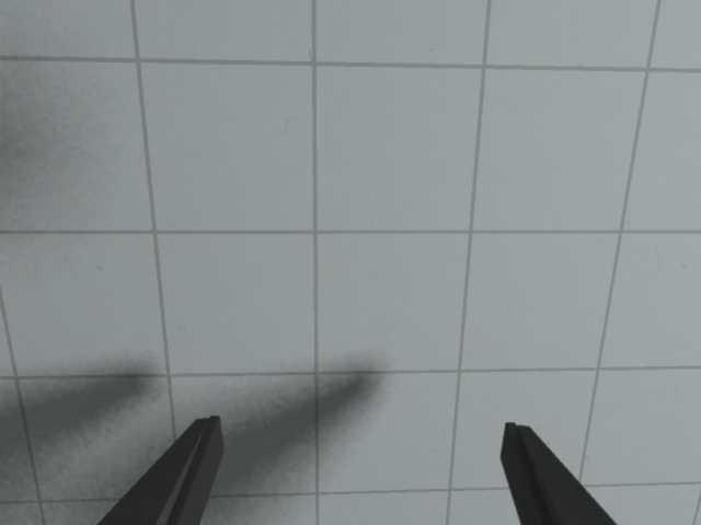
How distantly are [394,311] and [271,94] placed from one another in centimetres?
7.6

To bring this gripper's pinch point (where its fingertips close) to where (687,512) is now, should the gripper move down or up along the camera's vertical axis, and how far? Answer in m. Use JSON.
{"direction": "down", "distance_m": 0.054}

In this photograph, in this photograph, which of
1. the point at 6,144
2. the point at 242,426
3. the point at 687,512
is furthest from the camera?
the point at 687,512

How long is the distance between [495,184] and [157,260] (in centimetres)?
10.6

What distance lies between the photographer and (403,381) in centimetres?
17.5

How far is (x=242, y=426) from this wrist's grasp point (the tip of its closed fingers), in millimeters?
66

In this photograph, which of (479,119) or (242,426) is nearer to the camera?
(479,119)

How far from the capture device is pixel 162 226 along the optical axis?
0.15 m

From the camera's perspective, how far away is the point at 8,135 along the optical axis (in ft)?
0.48

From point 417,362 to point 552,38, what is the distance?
4.20 inches

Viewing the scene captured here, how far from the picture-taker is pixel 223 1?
13.9 cm

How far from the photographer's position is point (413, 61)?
14.6 cm

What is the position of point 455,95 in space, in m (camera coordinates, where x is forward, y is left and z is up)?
(0.149, -0.030, 0.048)

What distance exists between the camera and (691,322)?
174mm

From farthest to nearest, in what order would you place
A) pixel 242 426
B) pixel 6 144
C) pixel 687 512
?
pixel 687 512, pixel 242 426, pixel 6 144

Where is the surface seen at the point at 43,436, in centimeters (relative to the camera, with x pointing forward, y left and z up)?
(17.3, 10.3, -5.9)

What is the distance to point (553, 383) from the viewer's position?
17.8 centimetres

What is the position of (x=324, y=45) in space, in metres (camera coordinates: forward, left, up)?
(0.143, 0.007, 0.061)

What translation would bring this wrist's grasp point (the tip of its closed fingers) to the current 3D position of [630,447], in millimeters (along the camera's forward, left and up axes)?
(63, -99, -25)

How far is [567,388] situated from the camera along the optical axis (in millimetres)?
179

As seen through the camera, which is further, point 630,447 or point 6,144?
point 630,447

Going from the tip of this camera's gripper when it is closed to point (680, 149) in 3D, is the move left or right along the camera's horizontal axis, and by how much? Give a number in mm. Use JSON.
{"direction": "right", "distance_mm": 98}

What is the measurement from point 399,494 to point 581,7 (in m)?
0.17

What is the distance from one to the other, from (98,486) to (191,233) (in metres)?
0.10

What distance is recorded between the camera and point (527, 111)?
0.15m

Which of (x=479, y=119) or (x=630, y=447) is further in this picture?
(x=630, y=447)

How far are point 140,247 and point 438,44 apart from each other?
106 mm
